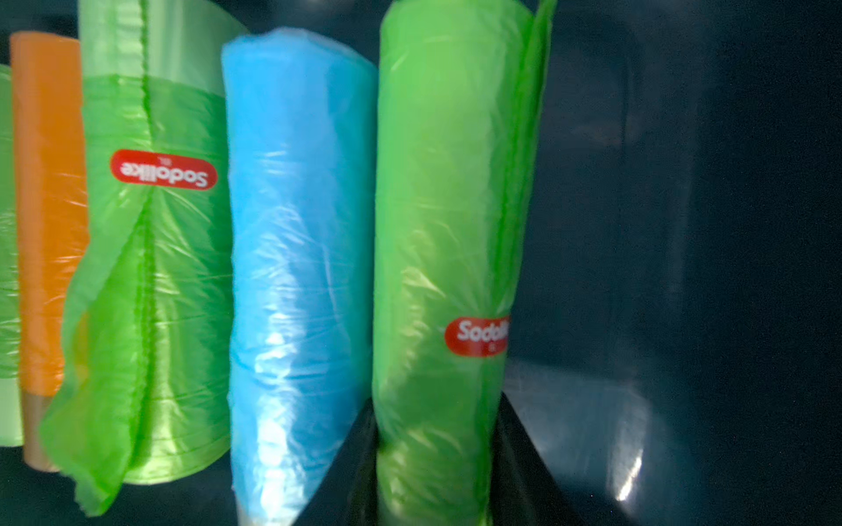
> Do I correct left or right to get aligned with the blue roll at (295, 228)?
Left.
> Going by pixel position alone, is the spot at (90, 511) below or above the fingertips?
Below.
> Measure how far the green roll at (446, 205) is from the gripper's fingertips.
6.8cm.
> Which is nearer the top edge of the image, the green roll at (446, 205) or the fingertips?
The green roll at (446, 205).
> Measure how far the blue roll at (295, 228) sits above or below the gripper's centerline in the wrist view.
Up by 6.0cm.
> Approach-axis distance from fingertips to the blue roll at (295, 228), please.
0.7cm.
